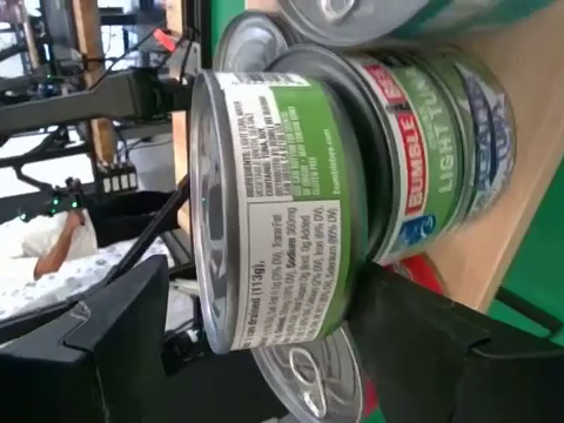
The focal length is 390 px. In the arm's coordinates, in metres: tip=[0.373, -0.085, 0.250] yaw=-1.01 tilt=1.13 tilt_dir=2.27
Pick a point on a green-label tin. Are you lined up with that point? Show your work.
Green-label tin: pixel (281, 212)
Spot straight below the gripper: (426, 226)
Gap right in the picture ≈ 0.009 m, after correcting for the viewing angle (in raw pixels, the point is left of the landing spot)
Gap up in the picture ≈ 0.025 m
Picture right, in the arm's axes = (cos(yaw), sin(yaw)) = (cos(-1.01), sin(-1.01)) = (0.532, -0.847)
Picture up, in the arm's axes = (-sin(yaw), cos(yaw)) = (0.847, 0.532)
Move = gap right × picture right + gap up × picture up = 0.009 × (0.532, -0.847) + 0.025 × (0.847, 0.532) = (0.026, 0.006) m
Goal = tip + move = (0.373, -0.085) + (0.026, 0.006) = (0.399, -0.079) m
Length of the move = √(0.026² + 0.006²) = 0.027 m
Lined up (within 0.02 m)? 0.027 ≥ 0.02, so no
